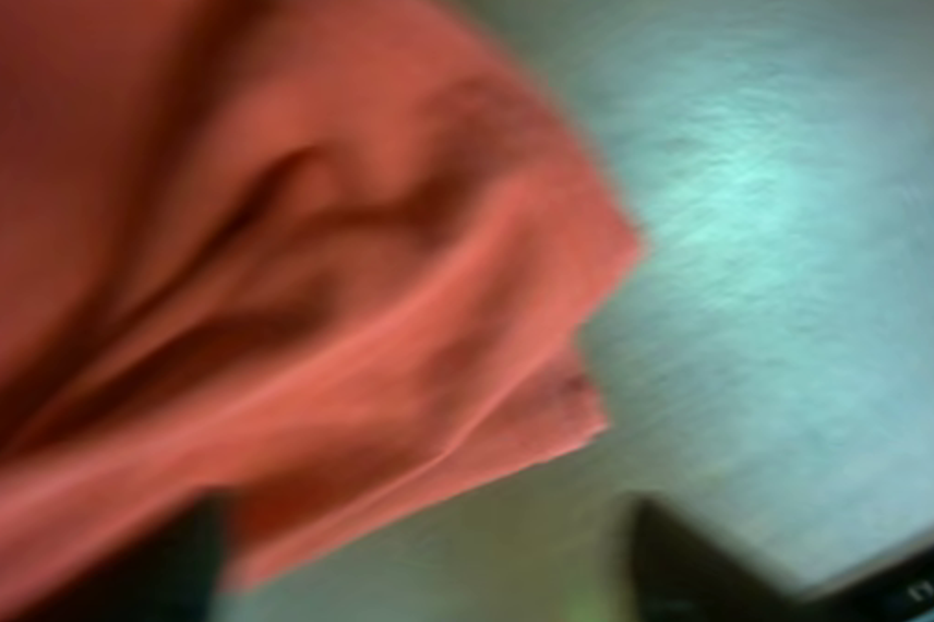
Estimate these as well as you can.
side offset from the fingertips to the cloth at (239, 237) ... Left: 4.6 centimetres.
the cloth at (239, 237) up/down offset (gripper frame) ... Up: 2.4 centimetres.
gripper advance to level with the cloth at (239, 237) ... 6.8 centimetres.
